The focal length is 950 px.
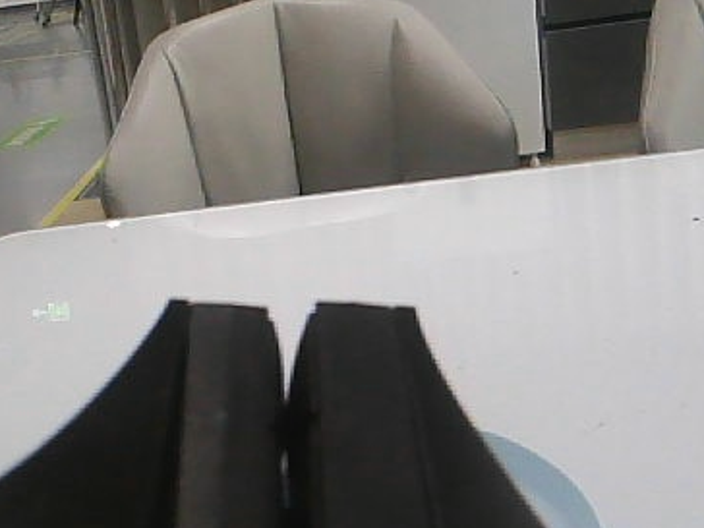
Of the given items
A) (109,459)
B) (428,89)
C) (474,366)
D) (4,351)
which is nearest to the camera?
(109,459)

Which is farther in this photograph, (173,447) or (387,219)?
(387,219)

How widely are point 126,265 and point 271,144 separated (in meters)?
0.425

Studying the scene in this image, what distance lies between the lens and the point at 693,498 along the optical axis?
1.461 ft

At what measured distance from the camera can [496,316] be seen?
0.635 metres

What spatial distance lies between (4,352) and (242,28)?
637 mm

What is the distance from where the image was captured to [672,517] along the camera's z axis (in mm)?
434

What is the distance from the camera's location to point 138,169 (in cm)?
107.4

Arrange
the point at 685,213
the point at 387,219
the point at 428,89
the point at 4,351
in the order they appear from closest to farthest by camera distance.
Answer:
1. the point at 4,351
2. the point at 685,213
3. the point at 387,219
4. the point at 428,89

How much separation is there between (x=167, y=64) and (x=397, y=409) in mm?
1102

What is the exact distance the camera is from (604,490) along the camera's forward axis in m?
0.456

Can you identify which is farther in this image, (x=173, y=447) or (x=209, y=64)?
(x=209, y=64)

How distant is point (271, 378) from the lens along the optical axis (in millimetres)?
103

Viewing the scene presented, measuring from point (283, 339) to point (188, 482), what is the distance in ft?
1.814

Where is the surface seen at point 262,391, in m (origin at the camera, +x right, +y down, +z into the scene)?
(-0.009, 0.013, 0.100)

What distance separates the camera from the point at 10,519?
0.075 meters

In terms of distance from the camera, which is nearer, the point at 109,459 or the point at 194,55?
the point at 109,459

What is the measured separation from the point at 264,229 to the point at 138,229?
0.422ft

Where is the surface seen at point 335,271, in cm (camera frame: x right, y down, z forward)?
(-1.3, 0.6, 73.8)

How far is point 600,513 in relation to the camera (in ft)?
1.444

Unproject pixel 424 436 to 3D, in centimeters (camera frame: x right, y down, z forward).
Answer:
(0.7, 1.6, 9.3)

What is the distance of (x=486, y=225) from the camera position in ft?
2.603
